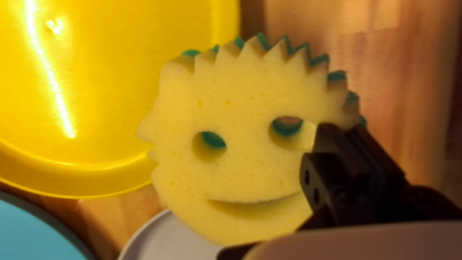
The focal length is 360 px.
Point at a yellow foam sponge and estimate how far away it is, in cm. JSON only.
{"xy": [248, 93], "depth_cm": 15.0}
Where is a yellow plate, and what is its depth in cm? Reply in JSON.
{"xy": [20, 56], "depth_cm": 25.7}
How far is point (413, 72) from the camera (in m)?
0.232
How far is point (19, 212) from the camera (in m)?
0.318
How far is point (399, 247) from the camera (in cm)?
7.3
